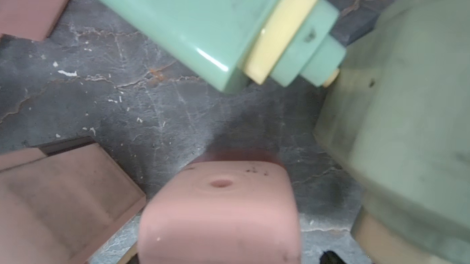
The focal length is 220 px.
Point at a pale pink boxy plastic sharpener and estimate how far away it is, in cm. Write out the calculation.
Position in the image: (218, 241)
Edge pixels: (138, 248), (300, 248)
Span in the image = 300 - 138 = 162 px
True span ≈ 4.9 cm
Depth = focal length · true span / span in the image = 220 · 4.9 / 162 = 6.7 cm
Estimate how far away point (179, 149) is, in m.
0.147
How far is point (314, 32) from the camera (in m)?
0.062
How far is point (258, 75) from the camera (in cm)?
6.9
